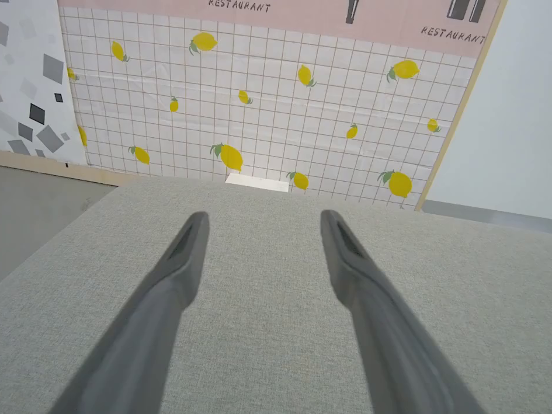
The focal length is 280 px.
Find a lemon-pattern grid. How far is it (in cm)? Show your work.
Pixel: (346, 127)
Opposite edges: (70, 84), (447, 132)
Apparent size = √((447 - 70)² + (132 - 84)²) = 380 px
Real size ≈ 126.5 cm
Depth = focal length × real size / apparent size = 280 × 126.5 / 380 = 93.2 cm
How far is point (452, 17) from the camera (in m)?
0.74
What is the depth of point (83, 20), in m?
0.86
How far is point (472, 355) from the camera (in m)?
0.25
